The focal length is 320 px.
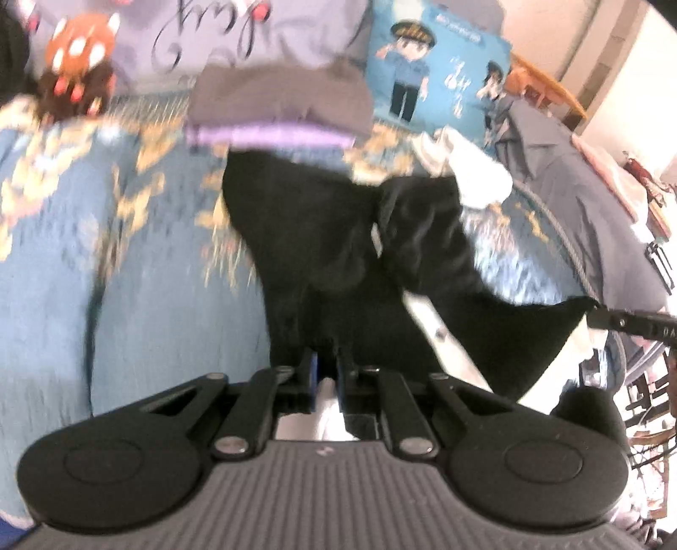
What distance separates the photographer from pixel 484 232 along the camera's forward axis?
0.394 meters

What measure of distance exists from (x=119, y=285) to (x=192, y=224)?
90 mm

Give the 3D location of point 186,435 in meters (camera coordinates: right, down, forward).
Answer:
(-0.031, 0.036, 0.061)

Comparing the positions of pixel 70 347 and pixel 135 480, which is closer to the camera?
pixel 135 480

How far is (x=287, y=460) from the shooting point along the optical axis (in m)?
0.057

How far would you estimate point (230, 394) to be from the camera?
84 mm

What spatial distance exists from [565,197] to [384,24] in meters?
0.524

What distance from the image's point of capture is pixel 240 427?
0.216 feet

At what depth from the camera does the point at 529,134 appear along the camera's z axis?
1.865ft

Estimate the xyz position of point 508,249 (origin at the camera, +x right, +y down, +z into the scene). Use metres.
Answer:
(0.255, -0.039, 0.390)

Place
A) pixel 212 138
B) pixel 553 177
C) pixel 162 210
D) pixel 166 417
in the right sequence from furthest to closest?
1. pixel 553 177
2. pixel 212 138
3. pixel 162 210
4. pixel 166 417

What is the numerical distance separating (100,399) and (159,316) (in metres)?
0.084

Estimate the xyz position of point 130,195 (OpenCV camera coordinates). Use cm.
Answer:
(-21.2, -8.9, 29.2)

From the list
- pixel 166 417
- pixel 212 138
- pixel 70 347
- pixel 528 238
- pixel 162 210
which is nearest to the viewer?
pixel 166 417

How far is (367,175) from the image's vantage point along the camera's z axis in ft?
1.282

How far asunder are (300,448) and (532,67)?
1090mm

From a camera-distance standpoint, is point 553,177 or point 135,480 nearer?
point 135,480

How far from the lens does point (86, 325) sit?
21.0 centimetres

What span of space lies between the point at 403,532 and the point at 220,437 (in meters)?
0.044

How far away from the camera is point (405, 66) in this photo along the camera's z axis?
1.799 feet

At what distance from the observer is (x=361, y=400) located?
3.66 inches

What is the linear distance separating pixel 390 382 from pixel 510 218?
46.9 centimetres

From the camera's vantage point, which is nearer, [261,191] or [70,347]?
[70,347]
